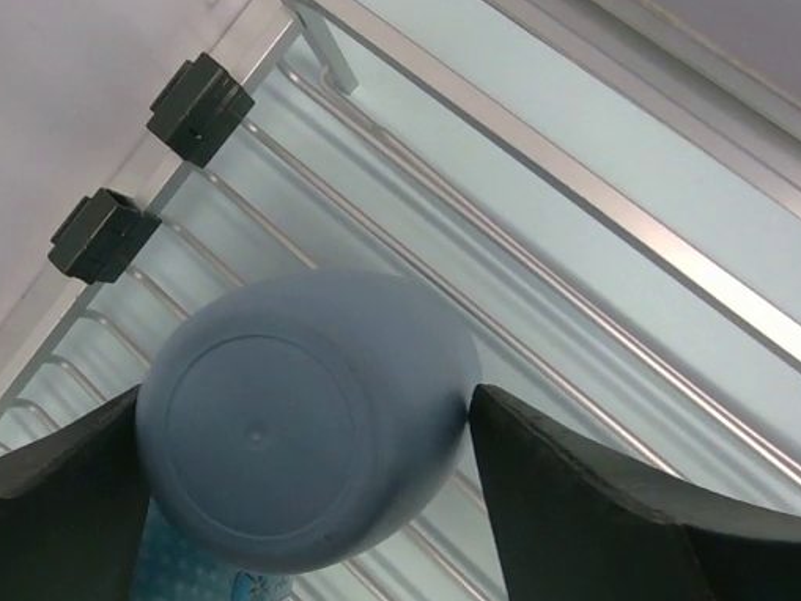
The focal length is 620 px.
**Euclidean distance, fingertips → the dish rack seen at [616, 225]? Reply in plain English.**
The distance from the fingertips to the dish rack seen at [616, 225] is 8.6cm.

